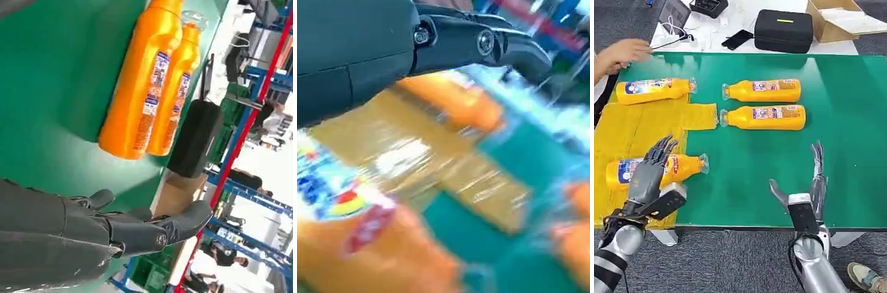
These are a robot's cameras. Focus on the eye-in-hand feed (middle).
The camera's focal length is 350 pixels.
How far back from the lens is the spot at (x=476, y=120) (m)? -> roughly 0.561 m
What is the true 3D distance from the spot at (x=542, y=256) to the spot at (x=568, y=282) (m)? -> roughly 0.037 m
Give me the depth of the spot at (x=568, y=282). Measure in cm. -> roughly 36.6 cm
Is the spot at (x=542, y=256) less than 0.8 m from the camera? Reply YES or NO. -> YES
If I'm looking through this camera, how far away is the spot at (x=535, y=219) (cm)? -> roughly 43.3 cm
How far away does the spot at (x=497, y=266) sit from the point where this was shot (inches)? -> roughly 13.2 in
